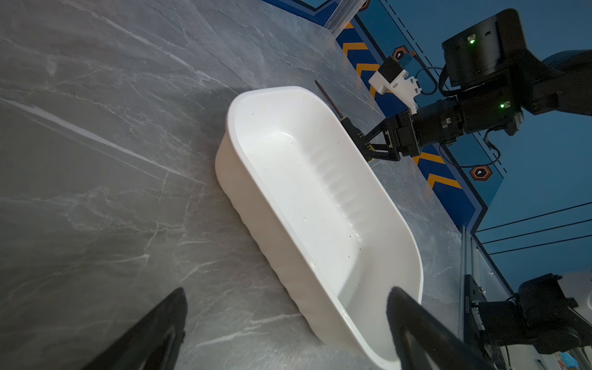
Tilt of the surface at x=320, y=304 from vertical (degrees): 9
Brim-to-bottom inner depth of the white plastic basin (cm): 6
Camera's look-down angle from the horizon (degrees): 43
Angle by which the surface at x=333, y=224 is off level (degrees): 1
